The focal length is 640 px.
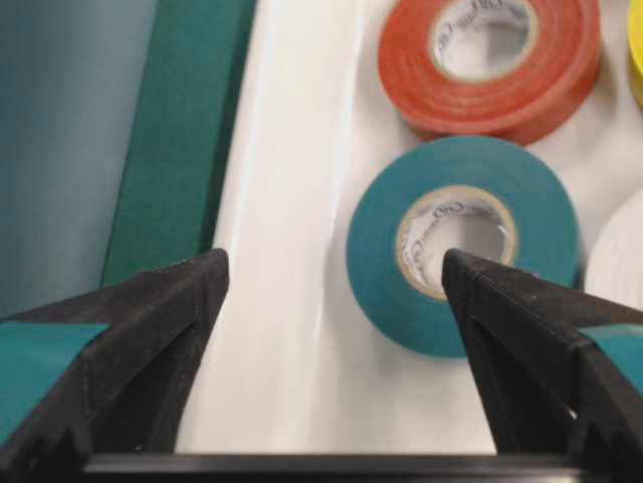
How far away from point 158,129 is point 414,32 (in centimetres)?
11.8

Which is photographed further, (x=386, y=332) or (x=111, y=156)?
(x=111, y=156)

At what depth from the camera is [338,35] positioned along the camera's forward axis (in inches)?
9.66

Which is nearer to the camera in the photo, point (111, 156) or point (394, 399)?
point (394, 399)

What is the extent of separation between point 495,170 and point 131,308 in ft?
0.42

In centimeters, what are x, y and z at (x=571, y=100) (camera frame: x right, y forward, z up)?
(8.3, 20.3, 4.4)

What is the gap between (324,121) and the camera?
0.24 metres

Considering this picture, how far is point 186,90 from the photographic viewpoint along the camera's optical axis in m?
0.28

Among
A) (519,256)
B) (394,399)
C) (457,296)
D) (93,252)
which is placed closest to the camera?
(457,296)

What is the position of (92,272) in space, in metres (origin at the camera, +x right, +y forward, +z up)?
(-0.090, 0.262, -0.014)

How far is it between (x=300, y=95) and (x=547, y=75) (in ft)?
0.27

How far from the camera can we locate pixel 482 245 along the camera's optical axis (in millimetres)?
205

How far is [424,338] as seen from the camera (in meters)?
0.19

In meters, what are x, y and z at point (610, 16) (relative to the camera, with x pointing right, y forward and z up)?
(0.102, 0.216, 0.075)

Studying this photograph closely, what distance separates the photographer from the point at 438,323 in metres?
0.19

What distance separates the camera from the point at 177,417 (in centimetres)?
13.8

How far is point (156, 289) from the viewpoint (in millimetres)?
126

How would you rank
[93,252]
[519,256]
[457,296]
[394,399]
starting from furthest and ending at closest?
[93,252]
[394,399]
[519,256]
[457,296]

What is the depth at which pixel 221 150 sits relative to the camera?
26.1 centimetres

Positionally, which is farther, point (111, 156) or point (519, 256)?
point (111, 156)

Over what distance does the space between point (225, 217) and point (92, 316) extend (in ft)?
0.31

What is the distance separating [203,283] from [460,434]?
0.10 metres

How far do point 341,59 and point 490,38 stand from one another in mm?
56
